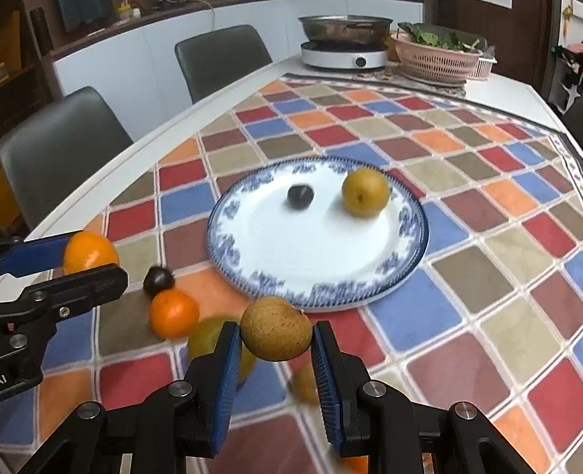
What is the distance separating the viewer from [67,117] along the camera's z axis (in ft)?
2.162

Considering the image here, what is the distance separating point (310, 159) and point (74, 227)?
1.086 ft

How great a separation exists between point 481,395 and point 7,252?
31.0 centimetres

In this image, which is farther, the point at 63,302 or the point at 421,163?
the point at 421,163

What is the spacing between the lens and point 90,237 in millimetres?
129

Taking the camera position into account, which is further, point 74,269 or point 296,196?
point 296,196

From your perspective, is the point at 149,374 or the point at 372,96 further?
the point at 372,96

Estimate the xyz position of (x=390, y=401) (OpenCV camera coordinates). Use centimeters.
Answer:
(2.6, 4.1, 6.8)

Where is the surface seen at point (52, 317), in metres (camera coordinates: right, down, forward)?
(-0.091, 0.030, 0.090)

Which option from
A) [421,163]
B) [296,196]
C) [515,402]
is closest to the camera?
[515,402]

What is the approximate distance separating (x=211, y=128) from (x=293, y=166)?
8.98 inches

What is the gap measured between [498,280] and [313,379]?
7.77 inches

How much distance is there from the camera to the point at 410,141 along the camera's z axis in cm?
43.5

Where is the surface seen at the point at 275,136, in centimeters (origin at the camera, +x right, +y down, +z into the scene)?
(-2.5, -15.8, 47.0)

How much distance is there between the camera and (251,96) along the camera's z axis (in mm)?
632

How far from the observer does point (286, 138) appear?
46.0 centimetres

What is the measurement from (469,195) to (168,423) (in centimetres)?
38.2

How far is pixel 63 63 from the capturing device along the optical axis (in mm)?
662

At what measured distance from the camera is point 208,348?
17.8cm

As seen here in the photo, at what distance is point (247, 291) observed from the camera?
243 millimetres

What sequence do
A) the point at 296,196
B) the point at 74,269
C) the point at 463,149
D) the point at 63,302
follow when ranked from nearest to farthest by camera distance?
the point at 63,302 → the point at 74,269 → the point at 296,196 → the point at 463,149

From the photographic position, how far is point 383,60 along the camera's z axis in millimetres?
715

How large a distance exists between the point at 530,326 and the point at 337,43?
76.5cm
